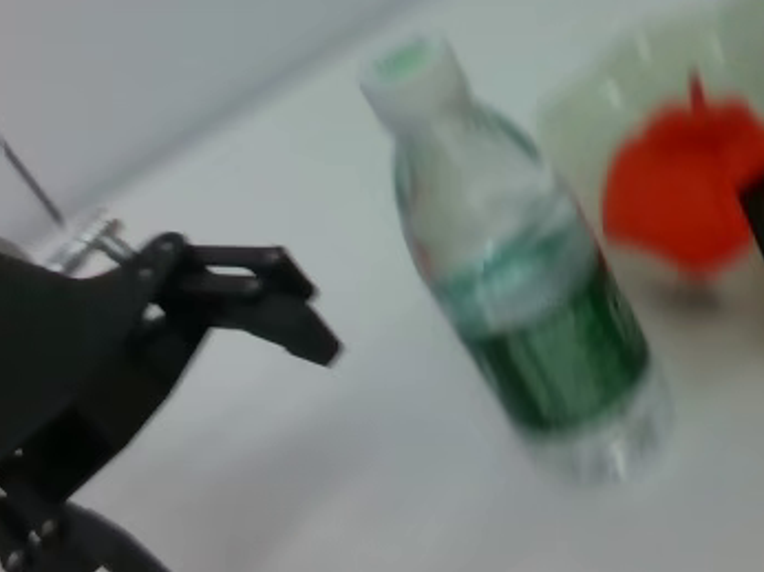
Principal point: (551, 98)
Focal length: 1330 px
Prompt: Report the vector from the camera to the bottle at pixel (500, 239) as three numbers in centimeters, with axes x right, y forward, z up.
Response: (-1.7, 43.6, -4.6)

